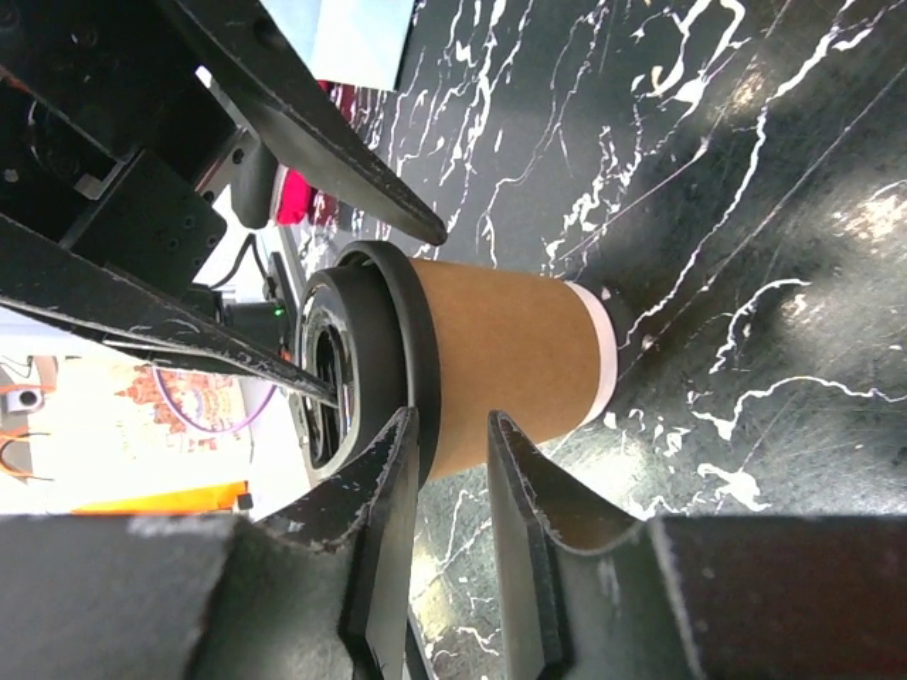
Compared with the jaws, the takeout coffee @ (509, 361) is off to the right.
For the fingers to line up with the black lid @ (418, 326), the hand should shift 0.009 m left.
The forward distance from the fingertips along the gripper's axis to the black lid @ (418, 326) is 0.022 m.
In camera coordinates, the takeout coffee @ (509, 361) has a depth of 0.176 m.
